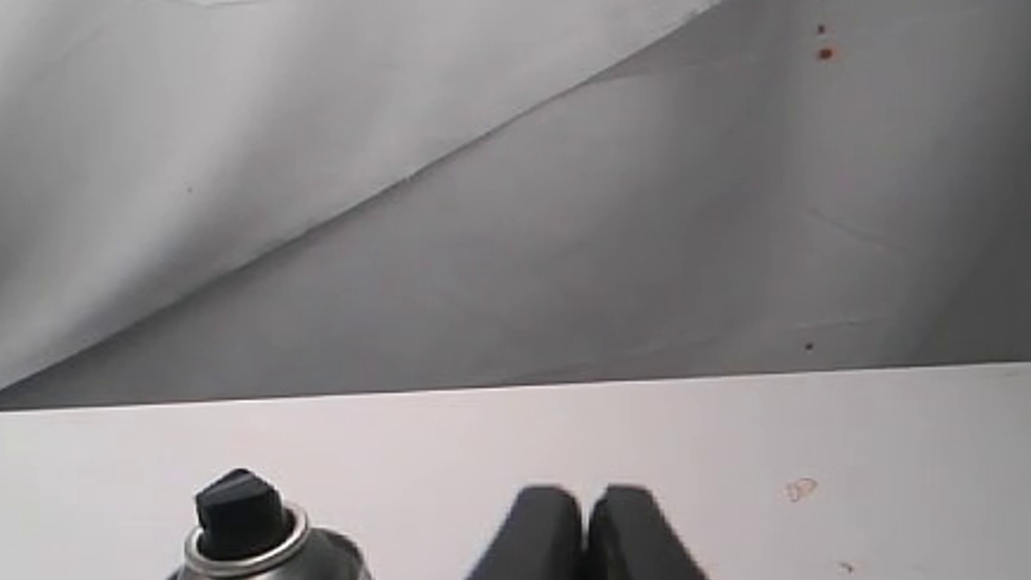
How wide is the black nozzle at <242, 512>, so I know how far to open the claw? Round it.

The black nozzle at <242, 512> has a width of 2 centimeters.

